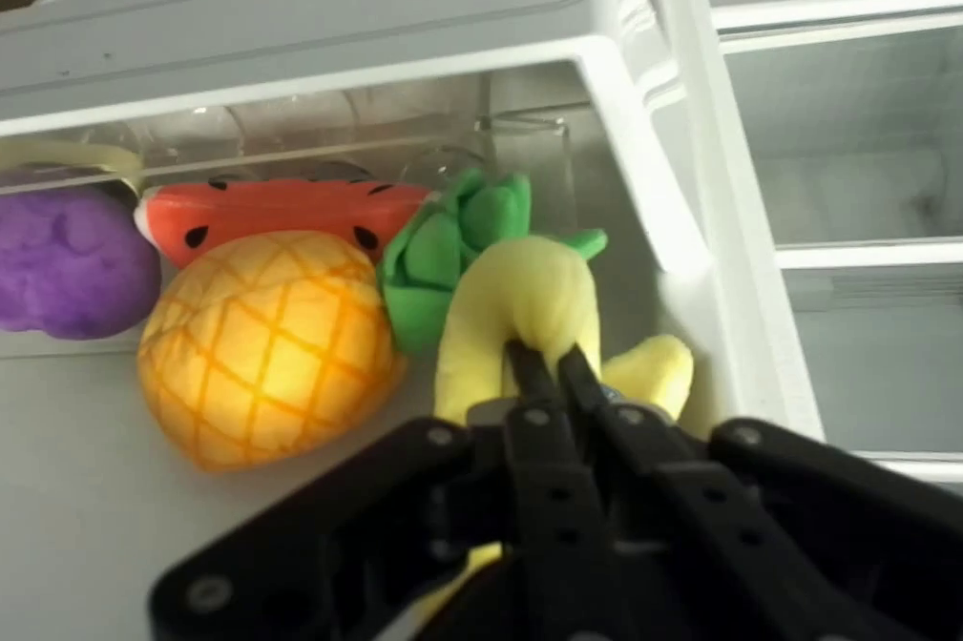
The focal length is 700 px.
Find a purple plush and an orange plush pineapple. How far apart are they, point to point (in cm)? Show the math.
Purple plush: pixel (48, 258), depth ≈ 27.4 cm
Orange plush pineapple: pixel (268, 358), depth ≈ 22.7 cm
Gap across the image ≈ 10.2 cm
Depth gap = 27.4 − 22.7 = 4.7 cm
Straight-line distance = √(gap across the image² + depth gap²) = √(10.2² + 4.7²) = 11.2 cm
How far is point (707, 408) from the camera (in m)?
0.20
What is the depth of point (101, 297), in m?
0.29
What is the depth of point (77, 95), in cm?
22.8
